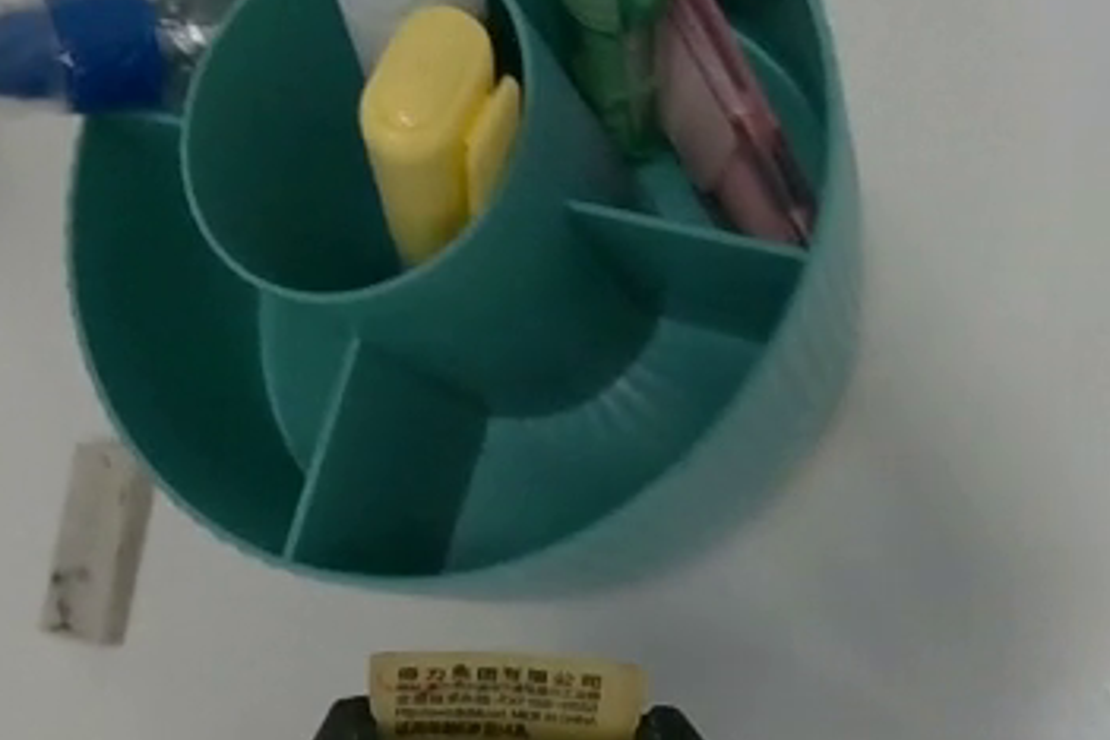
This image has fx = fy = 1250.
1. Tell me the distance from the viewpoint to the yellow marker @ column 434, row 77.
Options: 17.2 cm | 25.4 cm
17.2 cm
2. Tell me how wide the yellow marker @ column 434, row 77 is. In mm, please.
15 mm.
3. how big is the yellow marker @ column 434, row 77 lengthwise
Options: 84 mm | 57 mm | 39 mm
39 mm
